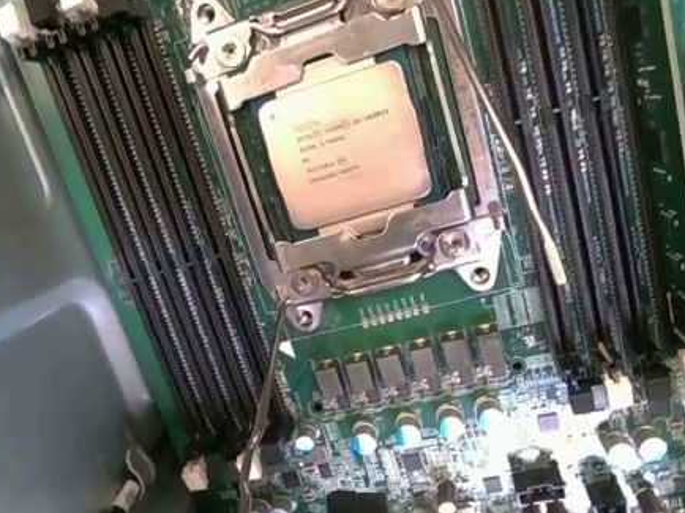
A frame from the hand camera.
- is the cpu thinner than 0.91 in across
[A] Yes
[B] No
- [B] No
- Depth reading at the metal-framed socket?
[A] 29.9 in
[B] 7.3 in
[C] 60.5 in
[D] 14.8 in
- [B] 7.3 in
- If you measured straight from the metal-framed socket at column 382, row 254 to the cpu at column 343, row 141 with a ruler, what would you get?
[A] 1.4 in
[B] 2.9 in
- [A] 1.4 in
